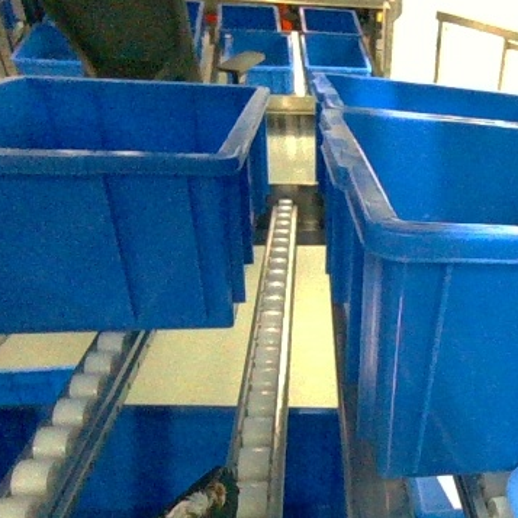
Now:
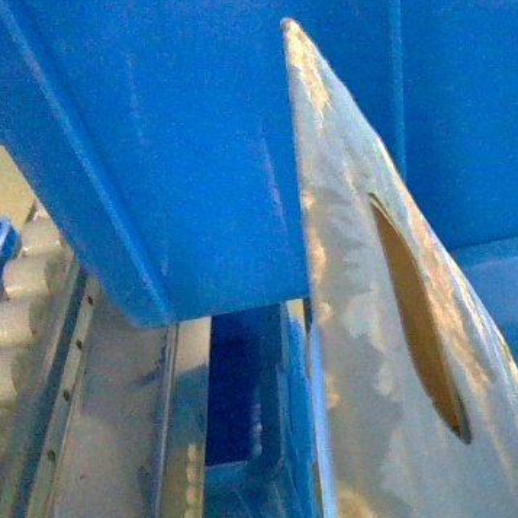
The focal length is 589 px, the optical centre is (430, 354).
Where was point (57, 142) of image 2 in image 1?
[425, 376]
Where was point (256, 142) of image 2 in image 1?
[516, 387]
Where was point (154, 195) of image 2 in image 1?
[450, 407]
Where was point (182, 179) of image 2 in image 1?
[469, 401]
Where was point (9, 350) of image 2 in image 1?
[256, 491]
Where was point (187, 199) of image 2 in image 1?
[465, 412]
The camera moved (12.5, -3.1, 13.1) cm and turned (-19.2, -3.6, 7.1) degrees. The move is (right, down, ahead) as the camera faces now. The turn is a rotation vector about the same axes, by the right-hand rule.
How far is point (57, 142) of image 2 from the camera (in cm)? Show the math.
In image 1: (425, 376)
Lens distortion: small
Corrected for the turn = (425, 376) rotated by (19.2, 3.6, -7.1) degrees = (453, 172)
Shift in x = 453 - 57 = 396 px
Pixels from centre = 453 - 430 = 23 px
Depth = (focal length × move right - pixels from centre × move ahead) / shift = (589 × 12.5 - 23 × 13.1) / 396 = (7362.5 - 301.3) / 396 = 7061.2 / 396 = 17.8 cm
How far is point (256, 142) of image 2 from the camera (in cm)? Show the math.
In image 1: (516, 387)
Lens distortion: small
Corrected for the turn = (516, 387) rotated by (19.2, 3.6, -7.1) degrees = (550, 171)
Shift in x = 550 - 256 = 294 px
Pixels from centre = 550 - 430 = 120 px
Depth = (focal length × move right - pixels from centre × move ahead) / shift = (589 × 12.5 - 120 × 13.1) / 294 = (7362.5 - 1572) / 294 = 5790.5 / 294 = 19.7 cm
